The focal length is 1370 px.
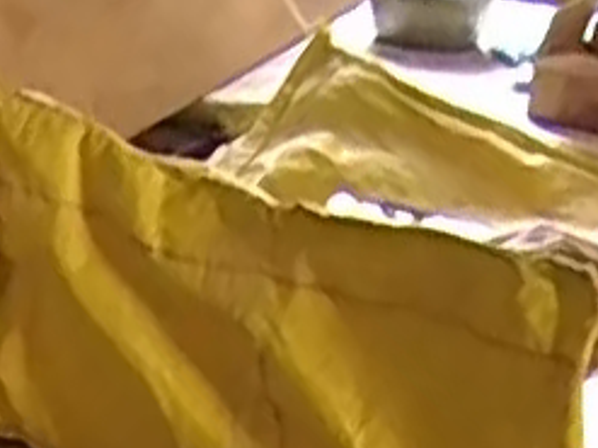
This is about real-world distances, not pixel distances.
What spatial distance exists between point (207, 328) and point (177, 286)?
23mm

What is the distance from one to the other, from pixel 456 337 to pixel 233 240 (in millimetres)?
111

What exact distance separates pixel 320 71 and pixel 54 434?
50.5 centimetres

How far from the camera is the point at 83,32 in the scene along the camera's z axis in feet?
3.394

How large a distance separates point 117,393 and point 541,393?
0.212 m

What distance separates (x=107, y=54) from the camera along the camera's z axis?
3.486 ft

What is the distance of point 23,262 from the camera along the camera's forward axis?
653 mm

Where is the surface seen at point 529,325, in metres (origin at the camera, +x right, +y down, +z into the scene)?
(0.093, 0.041, 0.556)

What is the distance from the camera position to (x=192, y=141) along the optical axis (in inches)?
46.59

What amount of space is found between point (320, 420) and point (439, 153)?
52.9cm

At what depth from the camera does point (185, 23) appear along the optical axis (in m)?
1.154

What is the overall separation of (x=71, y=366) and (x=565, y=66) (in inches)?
22.90

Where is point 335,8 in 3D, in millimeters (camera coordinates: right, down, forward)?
(35, -210, 1359)

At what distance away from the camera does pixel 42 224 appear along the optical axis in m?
0.639

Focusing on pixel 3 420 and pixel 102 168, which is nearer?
pixel 102 168

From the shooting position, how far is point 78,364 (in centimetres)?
66.6

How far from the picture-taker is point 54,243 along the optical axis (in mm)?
640

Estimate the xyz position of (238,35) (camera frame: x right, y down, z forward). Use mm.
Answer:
(-55, -168, 1236)

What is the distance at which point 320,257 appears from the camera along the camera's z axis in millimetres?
606
